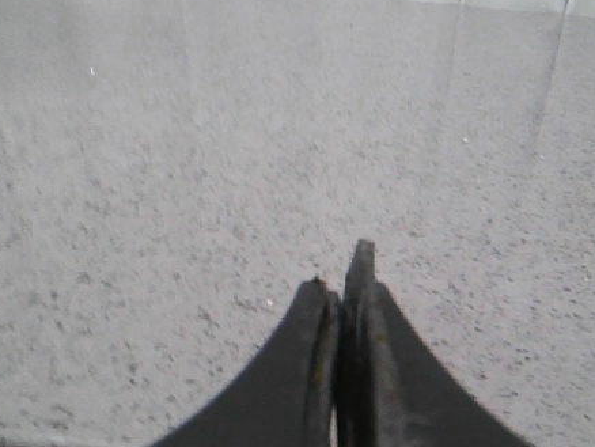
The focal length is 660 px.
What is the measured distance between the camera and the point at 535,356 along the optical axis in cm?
22.7

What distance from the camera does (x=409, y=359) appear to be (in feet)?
0.300

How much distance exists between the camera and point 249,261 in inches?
10.70

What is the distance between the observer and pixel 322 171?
13.56 inches

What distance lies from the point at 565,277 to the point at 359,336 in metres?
0.189

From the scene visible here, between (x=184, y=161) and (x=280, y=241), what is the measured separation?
0.091m

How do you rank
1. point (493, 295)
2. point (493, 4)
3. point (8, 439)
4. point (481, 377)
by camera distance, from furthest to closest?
1. point (493, 4)
2. point (493, 295)
3. point (481, 377)
4. point (8, 439)

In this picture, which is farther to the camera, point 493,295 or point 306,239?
point 306,239

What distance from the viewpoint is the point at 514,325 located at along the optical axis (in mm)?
241

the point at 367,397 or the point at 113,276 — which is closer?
the point at 367,397

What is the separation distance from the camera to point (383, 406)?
0.261 feet

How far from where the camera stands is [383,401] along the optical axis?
3.19 inches

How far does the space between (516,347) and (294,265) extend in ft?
0.298

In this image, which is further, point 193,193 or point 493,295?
point 193,193

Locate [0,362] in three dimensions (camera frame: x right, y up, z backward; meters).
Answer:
(-0.092, -0.043, -0.221)

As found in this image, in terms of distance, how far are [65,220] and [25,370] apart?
0.300 feet

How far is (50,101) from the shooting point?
415 mm

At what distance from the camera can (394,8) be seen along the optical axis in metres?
0.690

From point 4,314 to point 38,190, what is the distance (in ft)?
0.298

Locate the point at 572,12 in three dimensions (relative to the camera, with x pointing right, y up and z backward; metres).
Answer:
(0.307, 0.235, -0.713)

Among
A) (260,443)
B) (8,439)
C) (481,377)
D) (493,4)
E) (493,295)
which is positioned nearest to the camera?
(260,443)

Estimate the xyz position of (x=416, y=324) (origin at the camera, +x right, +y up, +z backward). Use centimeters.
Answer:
(4.3, -3.6, -24.0)

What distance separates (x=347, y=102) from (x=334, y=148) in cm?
7.7
